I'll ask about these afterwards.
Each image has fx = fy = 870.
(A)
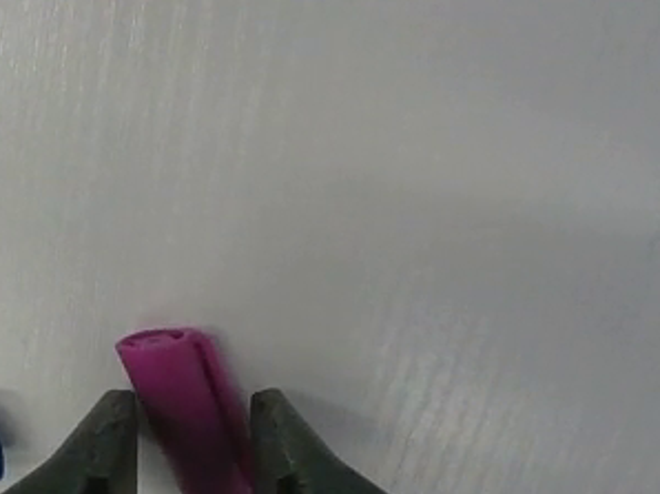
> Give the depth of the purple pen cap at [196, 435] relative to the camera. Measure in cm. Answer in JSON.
{"estimate_cm": 14.2}
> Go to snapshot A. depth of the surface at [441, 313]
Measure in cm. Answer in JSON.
{"estimate_cm": 14.7}
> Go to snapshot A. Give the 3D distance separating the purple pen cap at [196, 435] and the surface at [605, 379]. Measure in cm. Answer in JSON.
{"estimate_cm": 6.9}
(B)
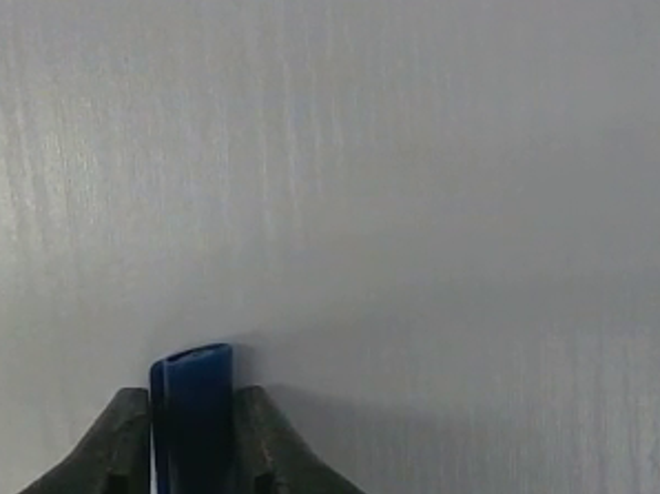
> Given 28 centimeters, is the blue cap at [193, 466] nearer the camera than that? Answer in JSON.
{"estimate": true}
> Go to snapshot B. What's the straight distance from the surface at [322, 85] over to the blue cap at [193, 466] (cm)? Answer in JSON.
{"estimate_cm": 6.4}
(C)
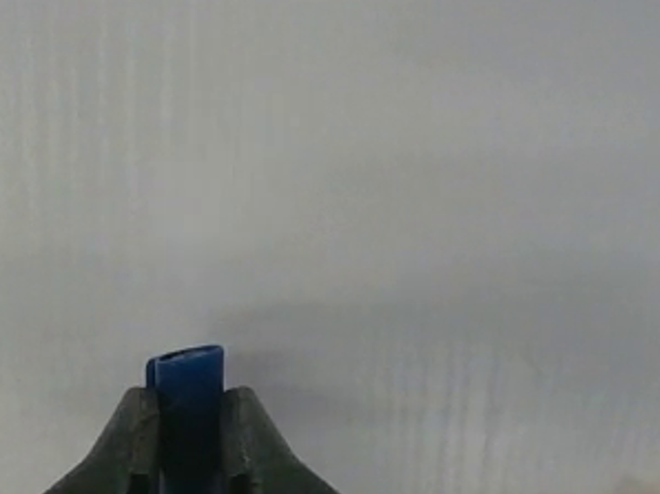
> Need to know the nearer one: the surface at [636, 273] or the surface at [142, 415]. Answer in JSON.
{"estimate": "surface at [142, 415]"}
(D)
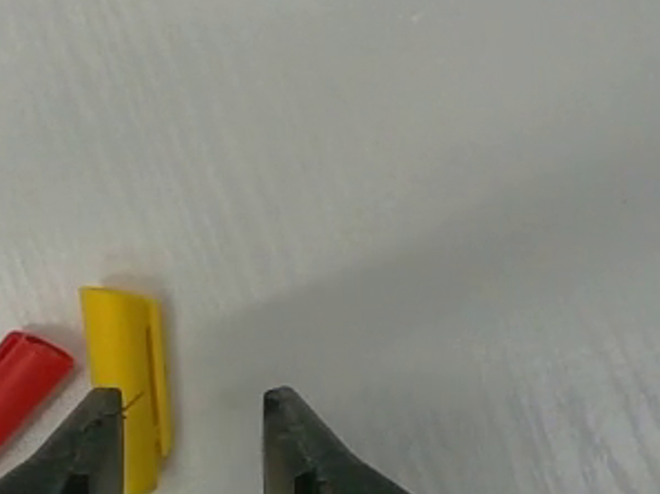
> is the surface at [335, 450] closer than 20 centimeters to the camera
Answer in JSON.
{"estimate": true}
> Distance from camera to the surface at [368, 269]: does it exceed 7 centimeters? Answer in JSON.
{"estimate": true}
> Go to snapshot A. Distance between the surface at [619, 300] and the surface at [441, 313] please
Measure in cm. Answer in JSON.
{"estimate_cm": 2.9}
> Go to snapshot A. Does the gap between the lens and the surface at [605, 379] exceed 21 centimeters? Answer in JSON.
{"estimate": false}
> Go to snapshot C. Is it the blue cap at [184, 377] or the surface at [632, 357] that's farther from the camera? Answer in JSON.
{"estimate": "surface at [632, 357]"}
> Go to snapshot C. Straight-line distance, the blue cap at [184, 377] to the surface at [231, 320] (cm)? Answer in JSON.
{"estimate_cm": 3.3}
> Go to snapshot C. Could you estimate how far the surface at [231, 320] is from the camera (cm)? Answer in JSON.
{"estimate_cm": 16.9}
